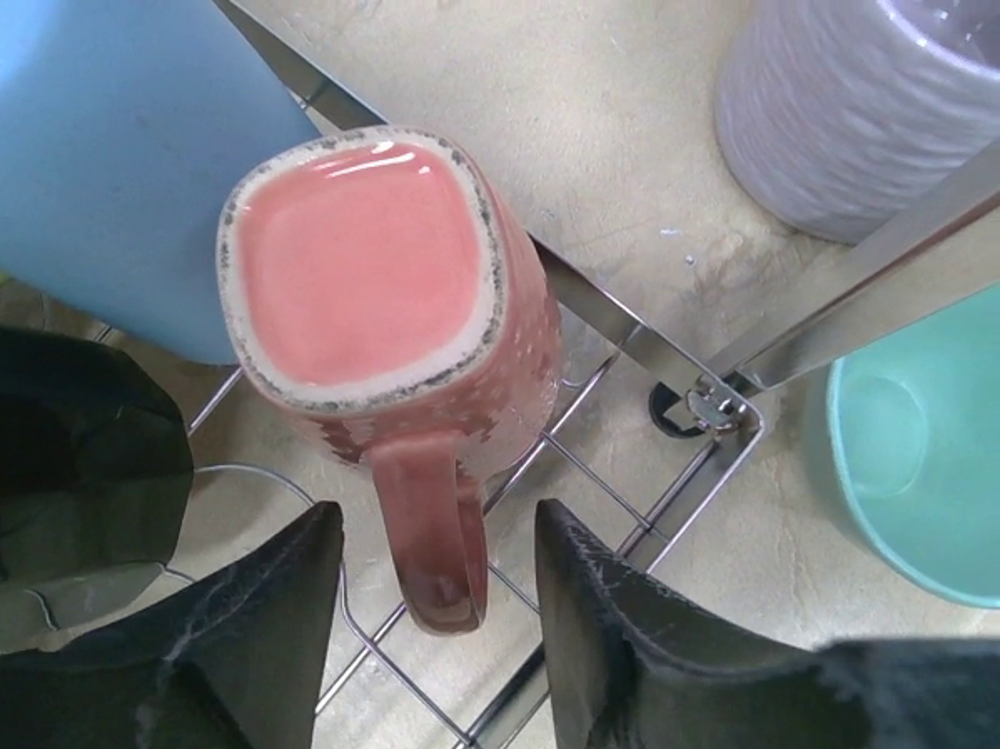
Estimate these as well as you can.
Which would a lidar pulse from the camera bounce back from sooner: the pink cup at [389, 304] or the teal cup at [902, 429]?
1. the pink cup 2. the teal cup
-> 1. the pink cup
Is less or more of the teal cup at [902, 429] found on the photo's right half than on its left half?
1. less 2. more
-> 2. more
A person faces the camera. To push the pink cup at [389, 304] toward the teal cup at [902, 429], which way should they slide it, their left or right?
1. right 2. left
-> 2. left
If someone viewed this photo upside down, would the pink cup at [389, 304] look lower than the teal cup at [902, 429] to them?
1. yes 2. no
-> 1. yes
